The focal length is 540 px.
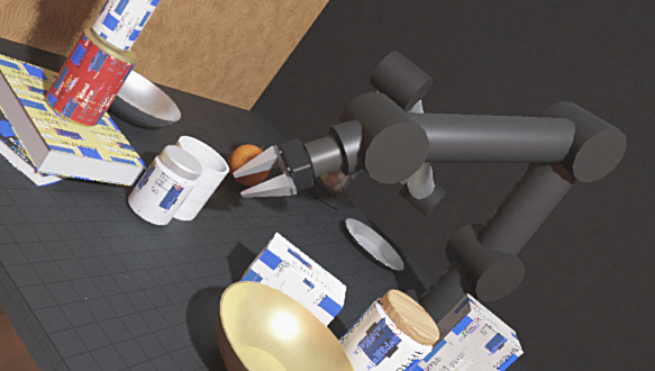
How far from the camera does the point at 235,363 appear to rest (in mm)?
524

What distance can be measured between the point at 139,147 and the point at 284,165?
26.8 centimetres

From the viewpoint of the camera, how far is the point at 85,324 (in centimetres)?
49.6

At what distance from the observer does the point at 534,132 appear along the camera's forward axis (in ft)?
2.880

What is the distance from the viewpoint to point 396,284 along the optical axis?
3.867 ft

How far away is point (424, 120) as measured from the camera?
81.3 cm

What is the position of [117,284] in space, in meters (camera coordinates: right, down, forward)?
(-0.225, 0.107, 0.571)

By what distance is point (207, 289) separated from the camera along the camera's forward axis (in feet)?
2.230

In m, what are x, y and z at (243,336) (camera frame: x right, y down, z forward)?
(-0.100, 0.178, 0.638)

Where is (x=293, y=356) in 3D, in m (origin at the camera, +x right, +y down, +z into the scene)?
(-0.042, 0.210, 0.666)

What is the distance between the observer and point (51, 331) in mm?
463

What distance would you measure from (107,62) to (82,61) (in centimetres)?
3.0

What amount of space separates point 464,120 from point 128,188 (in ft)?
1.658

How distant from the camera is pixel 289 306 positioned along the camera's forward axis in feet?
2.251

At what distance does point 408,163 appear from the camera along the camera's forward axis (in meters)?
0.795
